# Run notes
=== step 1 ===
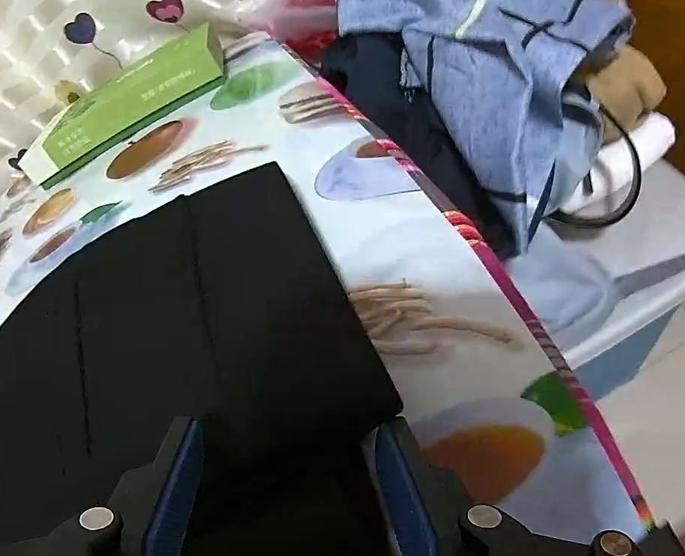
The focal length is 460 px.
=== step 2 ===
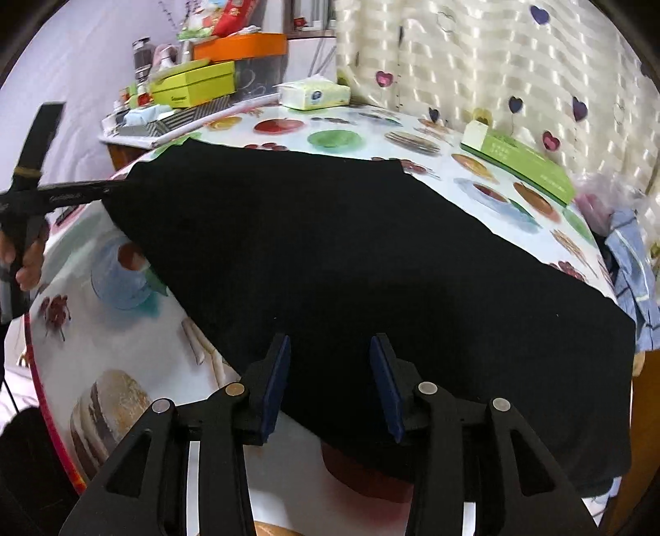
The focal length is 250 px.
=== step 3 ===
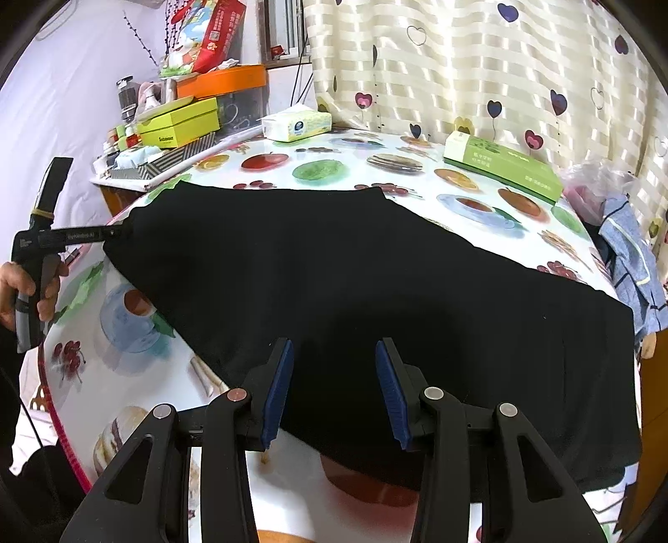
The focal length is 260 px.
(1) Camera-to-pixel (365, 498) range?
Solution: 9.2 cm
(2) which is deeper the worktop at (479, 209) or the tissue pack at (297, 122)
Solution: the tissue pack
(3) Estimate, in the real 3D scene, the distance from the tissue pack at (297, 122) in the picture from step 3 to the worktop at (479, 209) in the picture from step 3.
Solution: 39.8 cm
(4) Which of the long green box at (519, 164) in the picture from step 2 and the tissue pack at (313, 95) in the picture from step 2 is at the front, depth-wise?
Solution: the long green box
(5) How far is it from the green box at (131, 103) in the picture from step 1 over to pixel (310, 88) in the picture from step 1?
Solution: 19.8 cm
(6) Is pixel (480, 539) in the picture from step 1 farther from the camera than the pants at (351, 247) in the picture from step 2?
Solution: nope
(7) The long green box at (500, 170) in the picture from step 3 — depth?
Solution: 35.1 cm
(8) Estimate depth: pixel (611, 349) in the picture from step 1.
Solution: 49.6 cm
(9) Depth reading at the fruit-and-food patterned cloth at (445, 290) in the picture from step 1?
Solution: 15.6 cm
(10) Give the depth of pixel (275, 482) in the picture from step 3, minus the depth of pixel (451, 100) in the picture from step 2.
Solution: -33.4 cm
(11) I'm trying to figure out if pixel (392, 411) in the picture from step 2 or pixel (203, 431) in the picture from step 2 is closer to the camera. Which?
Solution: pixel (203, 431) in the picture from step 2
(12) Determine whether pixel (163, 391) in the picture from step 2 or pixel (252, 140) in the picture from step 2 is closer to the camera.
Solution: pixel (163, 391) in the picture from step 2
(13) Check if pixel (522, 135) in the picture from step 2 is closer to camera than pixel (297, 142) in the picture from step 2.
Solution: nope
